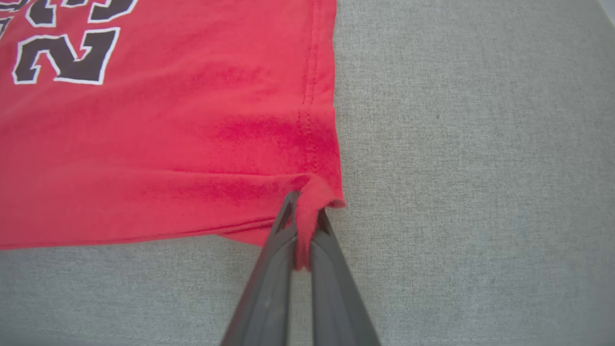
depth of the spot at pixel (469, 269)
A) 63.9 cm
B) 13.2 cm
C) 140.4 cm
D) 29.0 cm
B) 13.2 cm
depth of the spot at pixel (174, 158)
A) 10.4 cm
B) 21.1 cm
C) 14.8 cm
C) 14.8 cm
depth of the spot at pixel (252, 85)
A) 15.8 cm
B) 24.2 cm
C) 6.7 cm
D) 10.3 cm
A) 15.8 cm
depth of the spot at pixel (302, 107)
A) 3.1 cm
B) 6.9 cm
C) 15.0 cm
C) 15.0 cm
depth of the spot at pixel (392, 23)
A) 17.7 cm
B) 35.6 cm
A) 17.7 cm
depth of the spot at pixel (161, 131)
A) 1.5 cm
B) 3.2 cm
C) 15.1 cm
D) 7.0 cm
C) 15.1 cm
